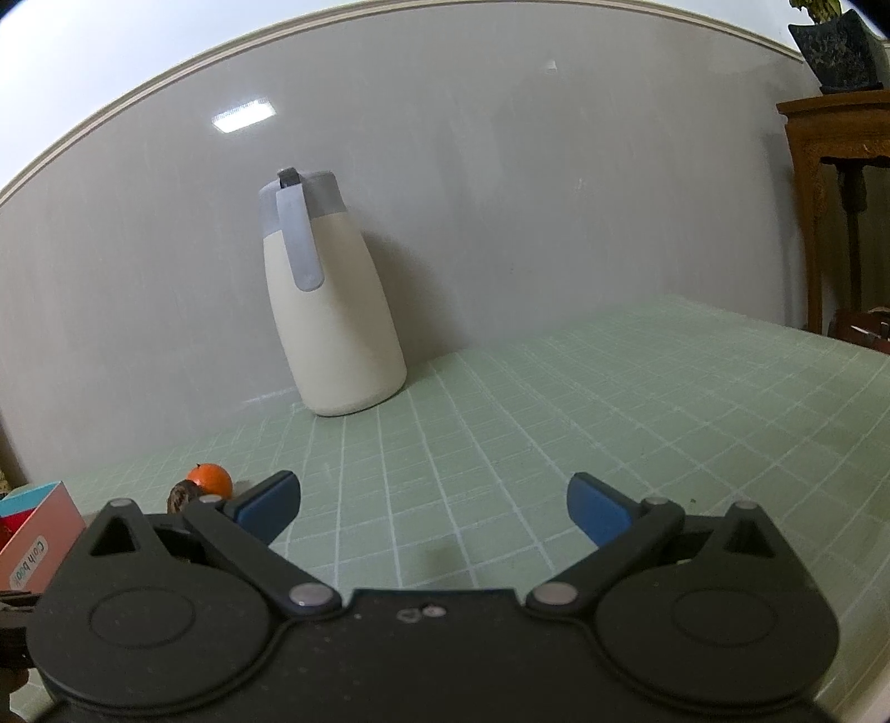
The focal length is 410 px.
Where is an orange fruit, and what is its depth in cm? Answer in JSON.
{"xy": [211, 478], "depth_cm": 29.4}
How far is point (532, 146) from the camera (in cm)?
49.7
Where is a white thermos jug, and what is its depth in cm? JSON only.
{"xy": [366, 372], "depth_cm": 42.3}
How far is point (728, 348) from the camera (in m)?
0.33
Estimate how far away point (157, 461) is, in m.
0.43
